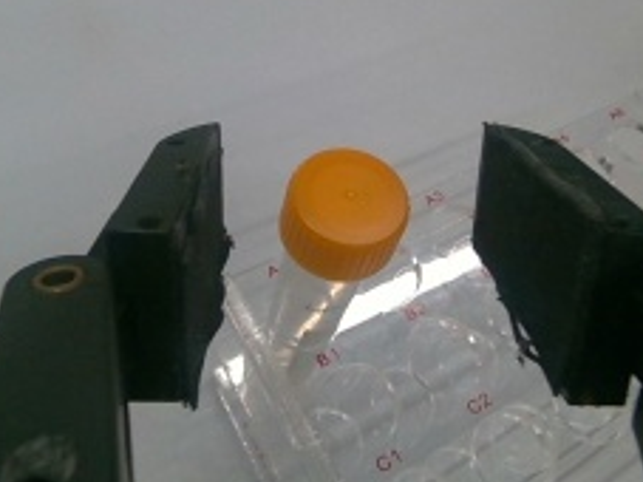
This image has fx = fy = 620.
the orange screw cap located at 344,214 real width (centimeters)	2.1
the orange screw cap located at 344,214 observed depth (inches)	4.0
